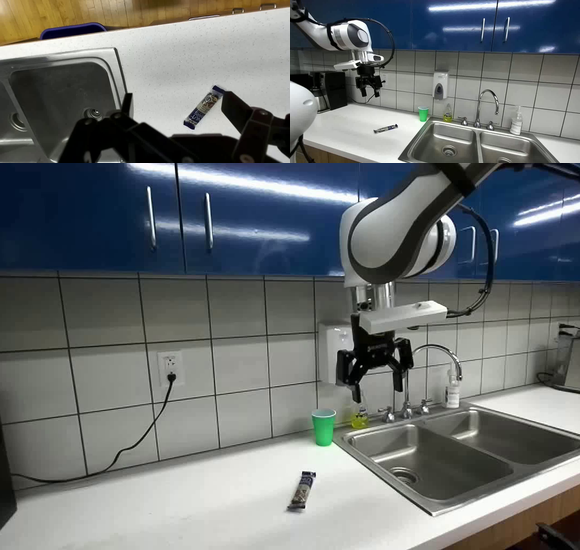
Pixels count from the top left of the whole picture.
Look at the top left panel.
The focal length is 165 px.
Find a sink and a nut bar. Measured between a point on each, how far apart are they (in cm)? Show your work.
Sink: pixel (109, 52), depth ~ 47.1 cm
Nut bar: pixel (203, 107), depth ~ 48.9 cm
Gap in the image plane ~ 31.9 cm
Depth gap = 48.9 - 47.1 = 1.8 cm
Total distance = sqrt(gap in the image plane**2 + depth gap**2) = sqrt(31.9**2 + 1.8**2) = 32.0 cm
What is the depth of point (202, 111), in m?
0.493
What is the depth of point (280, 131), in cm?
10.4
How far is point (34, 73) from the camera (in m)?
0.653
